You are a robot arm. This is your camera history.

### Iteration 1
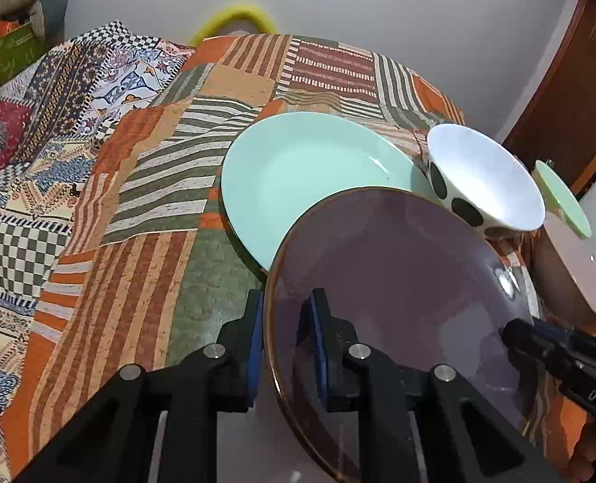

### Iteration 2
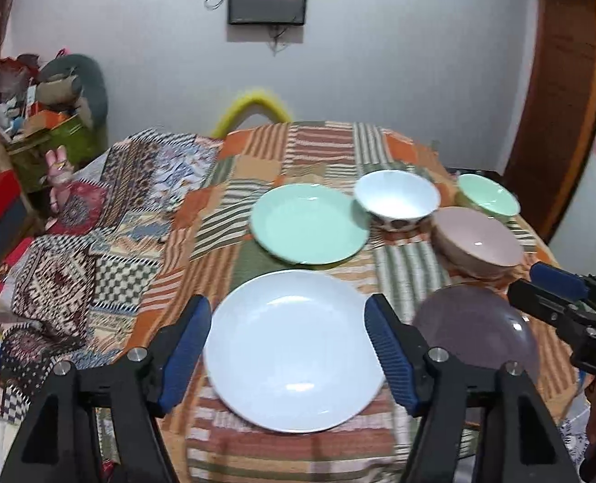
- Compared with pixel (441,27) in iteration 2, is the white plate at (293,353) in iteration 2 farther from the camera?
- nope
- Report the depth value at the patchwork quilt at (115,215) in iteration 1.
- about 0.22 m
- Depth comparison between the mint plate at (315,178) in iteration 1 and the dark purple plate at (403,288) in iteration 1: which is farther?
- the mint plate
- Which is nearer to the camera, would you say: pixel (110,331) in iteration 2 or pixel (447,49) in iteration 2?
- pixel (110,331) in iteration 2
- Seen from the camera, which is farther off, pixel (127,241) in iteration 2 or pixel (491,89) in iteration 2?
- pixel (491,89) in iteration 2
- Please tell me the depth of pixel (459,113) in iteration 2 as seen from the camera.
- about 1.65 m
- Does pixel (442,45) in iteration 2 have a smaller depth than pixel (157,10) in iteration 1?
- nope
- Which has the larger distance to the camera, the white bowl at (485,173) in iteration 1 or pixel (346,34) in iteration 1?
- pixel (346,34) in iteration 1
